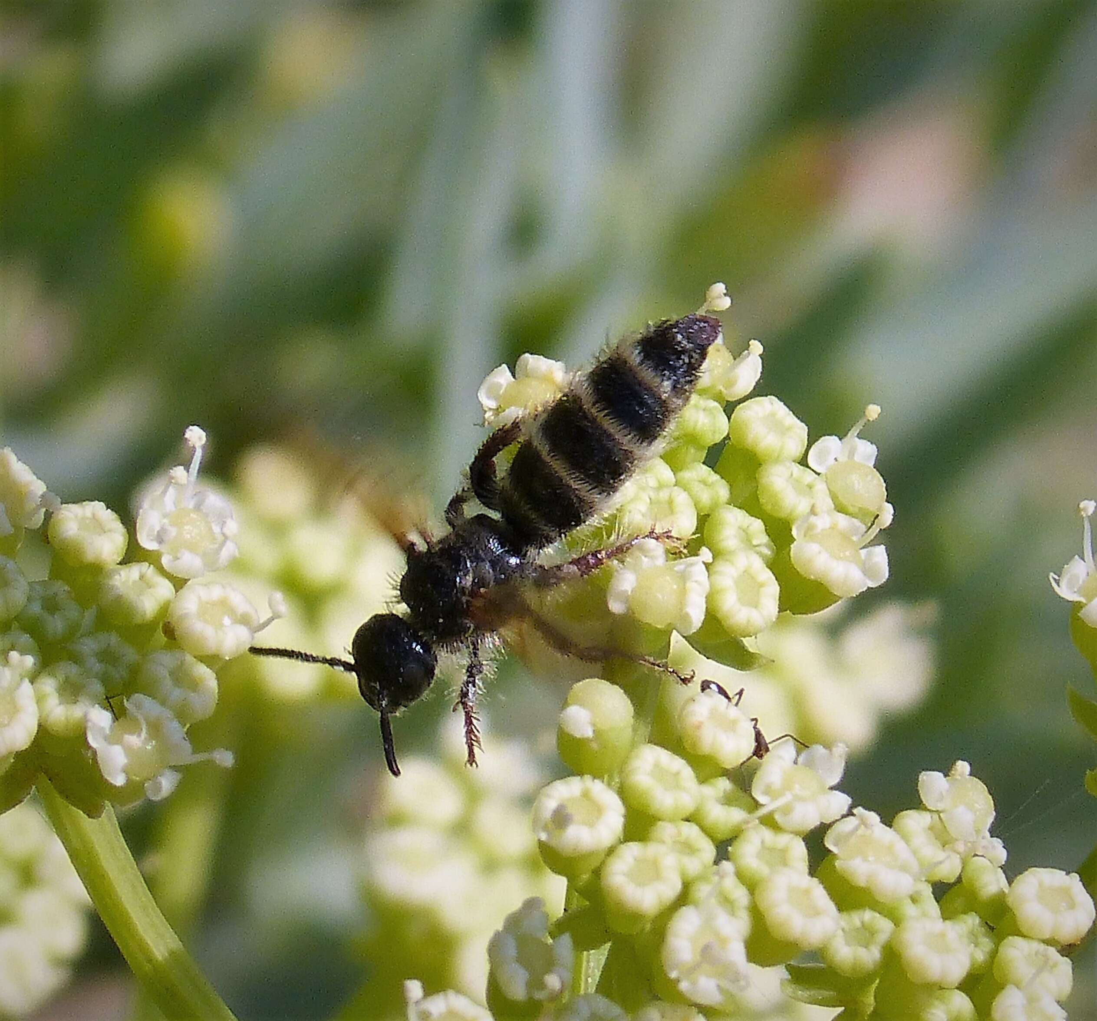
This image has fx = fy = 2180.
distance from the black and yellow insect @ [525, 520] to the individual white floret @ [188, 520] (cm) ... 0.9
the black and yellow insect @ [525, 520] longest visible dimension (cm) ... 1.2
